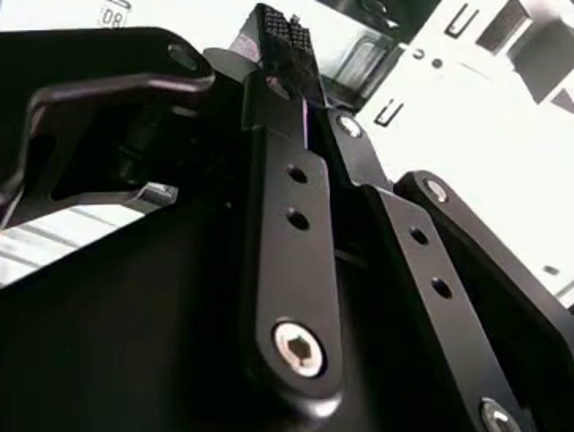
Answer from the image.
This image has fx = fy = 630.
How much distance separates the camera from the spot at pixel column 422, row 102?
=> 21.0 centimetres
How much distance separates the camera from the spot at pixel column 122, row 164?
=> 11.0 centimetres
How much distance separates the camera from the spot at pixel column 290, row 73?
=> 14.0 centimetres
